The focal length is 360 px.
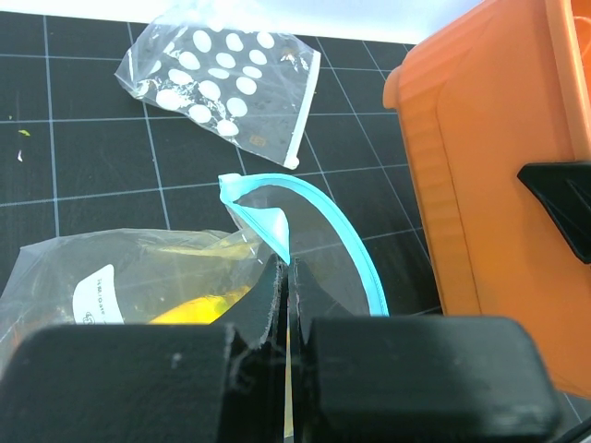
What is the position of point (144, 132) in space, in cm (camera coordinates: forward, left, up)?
(44.2, 18.6, 11.2)

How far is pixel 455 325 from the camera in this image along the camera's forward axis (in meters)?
0.034

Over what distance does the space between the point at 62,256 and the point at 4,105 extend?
0.206 metres

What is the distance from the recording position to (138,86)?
44.4cm

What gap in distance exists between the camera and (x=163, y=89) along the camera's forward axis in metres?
0.458

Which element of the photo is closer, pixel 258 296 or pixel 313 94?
pixel 258 296

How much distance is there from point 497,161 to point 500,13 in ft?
0.349

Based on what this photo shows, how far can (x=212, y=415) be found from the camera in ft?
0.105

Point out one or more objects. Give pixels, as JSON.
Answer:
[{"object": "banana", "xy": [199, 308]}, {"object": "zipper", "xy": [343, 233]}]

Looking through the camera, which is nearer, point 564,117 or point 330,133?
point 564,117

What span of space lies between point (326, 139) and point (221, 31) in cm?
22.8

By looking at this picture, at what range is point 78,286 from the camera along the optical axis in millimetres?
325

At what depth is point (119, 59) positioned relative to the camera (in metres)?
0.487

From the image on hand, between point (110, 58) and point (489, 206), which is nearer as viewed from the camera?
point (489, 206)

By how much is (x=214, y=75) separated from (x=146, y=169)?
0.180 metres

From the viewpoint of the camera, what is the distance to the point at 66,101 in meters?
0.430

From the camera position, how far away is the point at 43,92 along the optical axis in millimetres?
426

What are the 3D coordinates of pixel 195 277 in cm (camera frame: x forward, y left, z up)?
(34.4, 9.6, -5.1)
